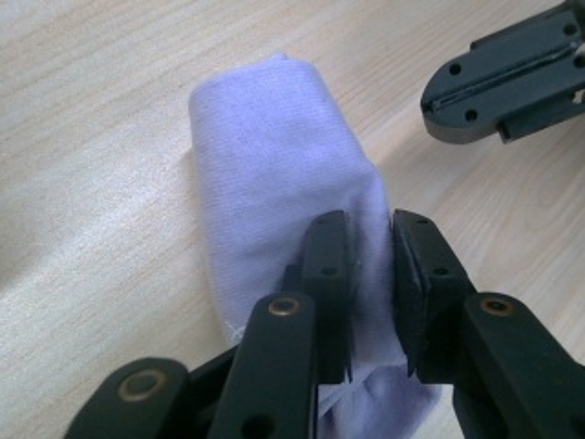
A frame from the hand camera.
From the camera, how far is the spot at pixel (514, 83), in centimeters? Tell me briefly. Looking through the camera, the spot at pixel (514, 83) is about 9.2 centimeters away.
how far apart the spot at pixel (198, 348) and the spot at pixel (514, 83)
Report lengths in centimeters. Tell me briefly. Between the spot at pixel (198, 348) and the spot at pixel (514, 83), the distance is 10.9 centimeters.
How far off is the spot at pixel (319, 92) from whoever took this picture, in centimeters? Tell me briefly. Measured from the camera, the spot at pixel (319, 92) is 8.9 centimeters away.
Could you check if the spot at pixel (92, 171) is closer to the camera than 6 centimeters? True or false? False
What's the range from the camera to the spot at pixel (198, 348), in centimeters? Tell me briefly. Along the camera's viewing axis, the spot at pixel (198, 348) is 11.4 centimeters out.
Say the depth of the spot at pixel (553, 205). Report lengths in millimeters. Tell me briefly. In camera coordinates, the spot at pixel (553, 205) has a depth of 165 millimeters.
